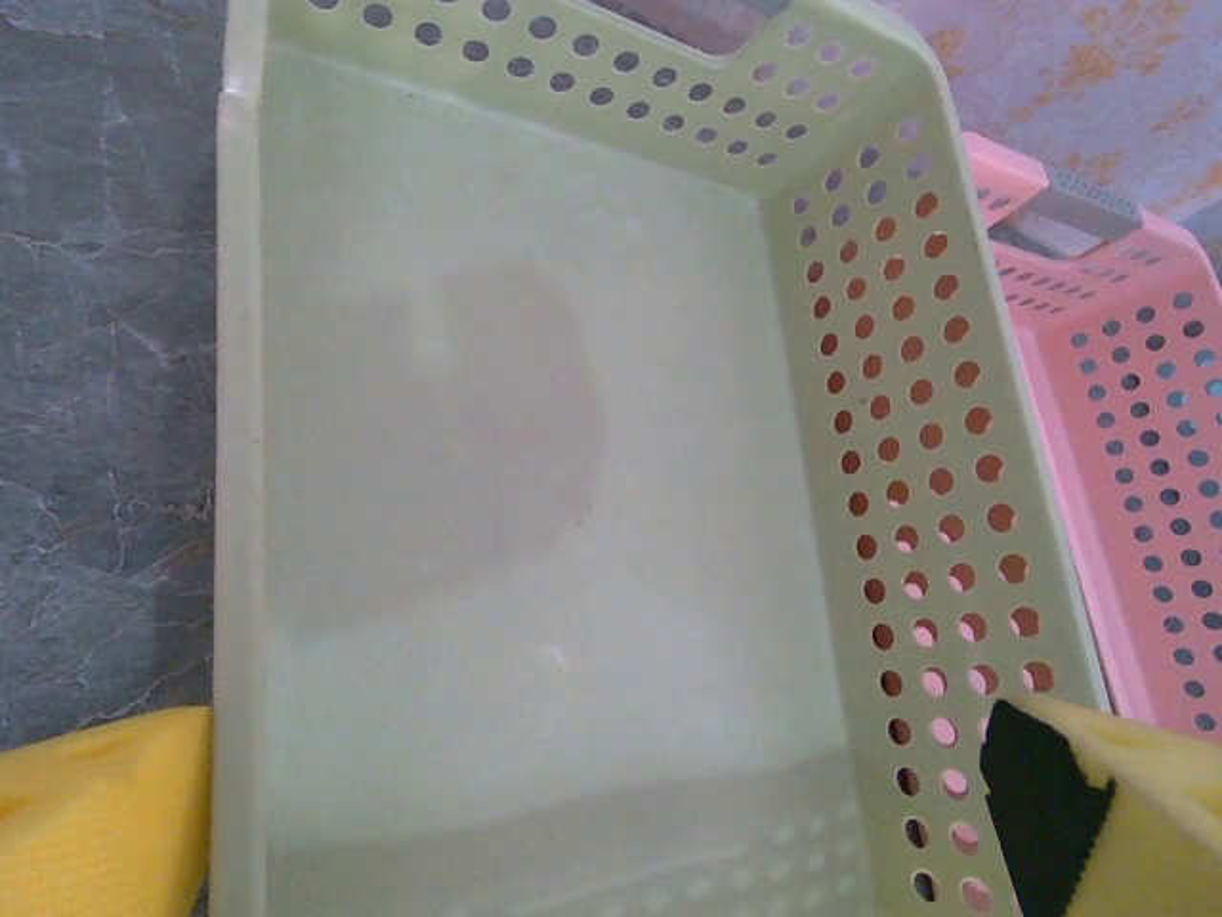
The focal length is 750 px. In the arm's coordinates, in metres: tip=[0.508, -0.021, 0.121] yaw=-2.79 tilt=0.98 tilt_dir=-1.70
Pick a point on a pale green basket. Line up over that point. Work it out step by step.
Pale green basket: pixel (642, 564)
Going straight down, the gripper lands at: (371, 749)
Offset right in the picture ~ 0.072 m
Offset up in the picture ~ 0.050 m
Picture right, in the arm's axes = (cos(yaw), sin(yaw)) = (cos(-2.79), sin(-2.79)) = (-0.939, -0.344)
Picture up, in the arm's axes = (-sin(yaw), cos(yaw)) = (0.344, -0.939)
Move = offset right * picture right + offset up * picture up = 0.072 * (-0.939, -0.344) + 0.050 * (0.344, -0.939) = (-0.050, -0.072) m
Goal = tip + move = (0.508, -0.021) + (-0.050, -0.072) = (0.458, -0.093) m
Length of the move = sqrt((-0.050)**2 + (-0.072)**2) = 0.088 m
Lined up before the move (within 0.02 m)? 0.088 >= 0.02, so no
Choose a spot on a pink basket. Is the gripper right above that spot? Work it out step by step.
Pink basket: pixel (1114, 463)
Going straight down, the gripper lands at: (371, 749)
Offset right in the picture ~ 0.383 m
Offset up in the picture ~ 0.143 m
Picture right, in the arm's axes = (cos(yaw), sin(yaw)) = (cos(-2.79), sin(-2.79)) = (-0.939, -0.344)
Picture up, in the arm's axes = (-sin(yaw), cos(yaw)) = (0.344, -0.939)
Move = offset right * picture right + offset up * picture up = 0.383 * (-0.939, -0.344) + 0.143 * (0.344, -0.939) = (-0.310, -0.266) m
Goal = tip + move = (0.508, -0.021) + (-0.310, -0.266) = (0.198, -0.287) m
Length of the move = sqrt((-0.310)**2 + (-0.266)**2) = 0.408 m
Lined up (within 0.02 m)? 0.408 >= 0.02, so no
